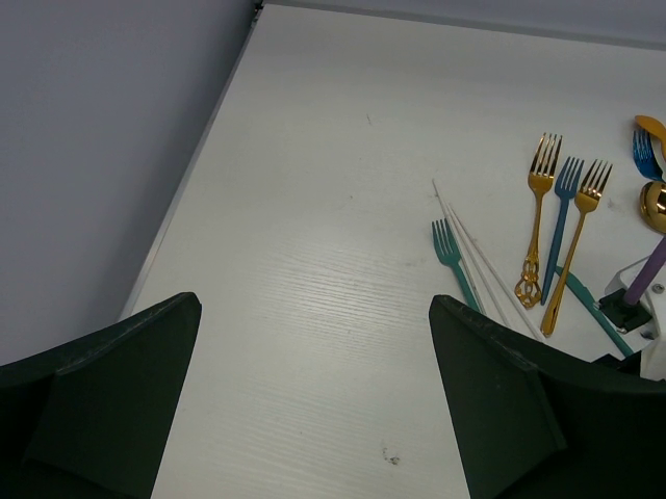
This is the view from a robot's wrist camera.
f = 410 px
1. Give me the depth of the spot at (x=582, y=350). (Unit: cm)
around 37.8 cm
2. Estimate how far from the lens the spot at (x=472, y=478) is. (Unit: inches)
around 4.2 in
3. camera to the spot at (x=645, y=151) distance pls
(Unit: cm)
around 45.8 cm
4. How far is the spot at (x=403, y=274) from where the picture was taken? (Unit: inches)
around 16.5 in
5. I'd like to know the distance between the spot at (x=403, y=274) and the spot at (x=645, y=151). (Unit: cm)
around 31.9 cm
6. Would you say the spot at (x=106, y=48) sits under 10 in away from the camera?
no
